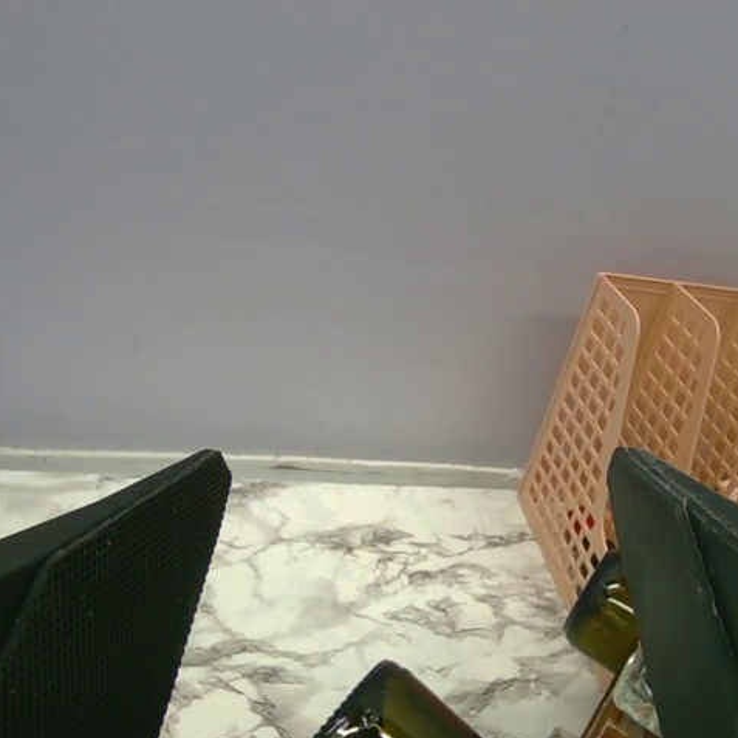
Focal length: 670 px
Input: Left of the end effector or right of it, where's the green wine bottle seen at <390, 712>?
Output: Left.
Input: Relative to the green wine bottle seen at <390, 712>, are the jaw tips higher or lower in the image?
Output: Higher.
